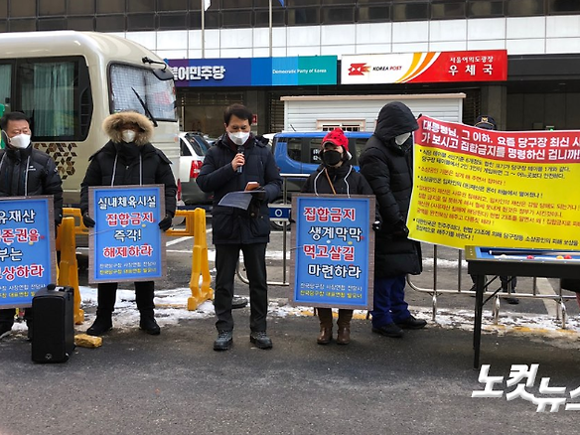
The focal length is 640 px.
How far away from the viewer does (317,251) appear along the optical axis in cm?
561

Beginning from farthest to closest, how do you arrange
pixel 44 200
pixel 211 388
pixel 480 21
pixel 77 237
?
pixel 480 21 → pixel 77 237 → pixel 44 200 → pixel 211 388

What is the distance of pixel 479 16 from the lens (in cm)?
2472

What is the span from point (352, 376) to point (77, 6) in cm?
2644

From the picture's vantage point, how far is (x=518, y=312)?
686 centimetres

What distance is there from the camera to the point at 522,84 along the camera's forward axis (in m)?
25.7

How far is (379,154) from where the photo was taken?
5.75 metres

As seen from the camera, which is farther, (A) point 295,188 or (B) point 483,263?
(A) point 295,188

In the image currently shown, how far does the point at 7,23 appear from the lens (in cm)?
2784

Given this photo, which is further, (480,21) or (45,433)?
(480,21)

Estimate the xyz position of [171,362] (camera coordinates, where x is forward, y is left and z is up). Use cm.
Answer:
(520, 96, -117)

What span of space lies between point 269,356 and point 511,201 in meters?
2.53

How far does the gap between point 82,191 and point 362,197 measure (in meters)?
2.51

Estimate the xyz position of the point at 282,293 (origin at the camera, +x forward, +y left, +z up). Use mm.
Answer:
(7771, 90, -922)

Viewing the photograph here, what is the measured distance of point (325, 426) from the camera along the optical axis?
3.97 m

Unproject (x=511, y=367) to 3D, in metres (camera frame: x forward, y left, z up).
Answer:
(5.00, -1.74, -1.18)

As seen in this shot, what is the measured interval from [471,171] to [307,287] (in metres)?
1.80

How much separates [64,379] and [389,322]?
112 inches

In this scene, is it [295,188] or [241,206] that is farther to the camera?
[295,188]

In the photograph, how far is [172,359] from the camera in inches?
208

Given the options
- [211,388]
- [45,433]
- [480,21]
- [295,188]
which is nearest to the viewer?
[45,433]

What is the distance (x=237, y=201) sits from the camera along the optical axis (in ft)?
17.1

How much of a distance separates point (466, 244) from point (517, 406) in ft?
5.81
